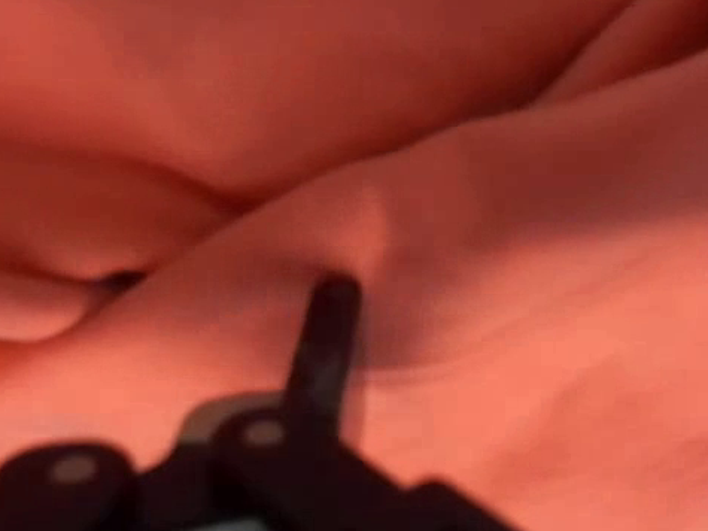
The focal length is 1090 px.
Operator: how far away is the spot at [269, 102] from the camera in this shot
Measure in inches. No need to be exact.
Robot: About 7 inches
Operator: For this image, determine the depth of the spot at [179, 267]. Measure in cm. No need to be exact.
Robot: About 16 centimetres
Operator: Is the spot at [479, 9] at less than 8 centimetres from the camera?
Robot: No
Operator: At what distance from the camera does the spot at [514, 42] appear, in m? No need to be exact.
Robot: About 0.17 metres
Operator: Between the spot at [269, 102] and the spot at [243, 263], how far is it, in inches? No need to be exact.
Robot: About 1 inch
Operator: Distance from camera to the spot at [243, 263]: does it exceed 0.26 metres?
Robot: No
